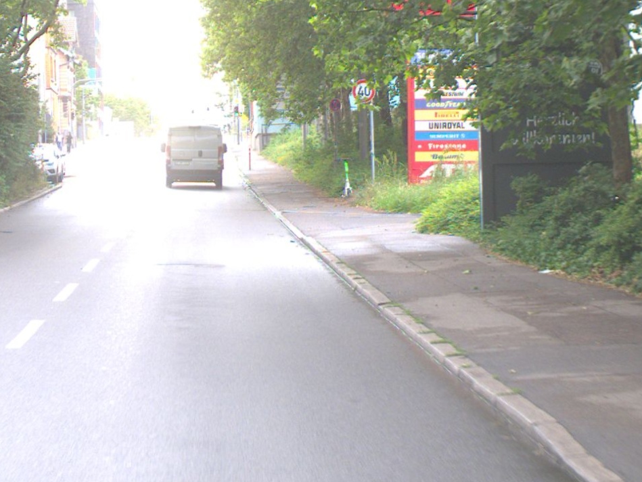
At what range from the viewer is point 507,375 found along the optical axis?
1552 cm

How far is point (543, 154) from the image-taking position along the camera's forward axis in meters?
36.3

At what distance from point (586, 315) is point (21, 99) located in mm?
42259

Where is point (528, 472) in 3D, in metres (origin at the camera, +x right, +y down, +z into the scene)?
(1.01, 1.12, 11.41)

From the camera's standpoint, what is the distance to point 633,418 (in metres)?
12.8

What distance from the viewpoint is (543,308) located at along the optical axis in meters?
21.3

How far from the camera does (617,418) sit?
1285 cm

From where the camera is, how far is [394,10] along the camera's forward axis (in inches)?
1363

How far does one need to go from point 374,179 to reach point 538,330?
4597 cm

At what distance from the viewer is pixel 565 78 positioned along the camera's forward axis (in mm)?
33399

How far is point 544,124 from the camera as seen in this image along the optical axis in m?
37.2

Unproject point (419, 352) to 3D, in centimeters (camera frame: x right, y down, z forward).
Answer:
(77, 86, 1816)

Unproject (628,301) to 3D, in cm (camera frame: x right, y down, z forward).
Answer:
(283, 55, 2150)

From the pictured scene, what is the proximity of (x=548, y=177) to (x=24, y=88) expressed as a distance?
29.2m

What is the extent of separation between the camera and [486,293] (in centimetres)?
2359

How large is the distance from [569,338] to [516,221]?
62.9 ft
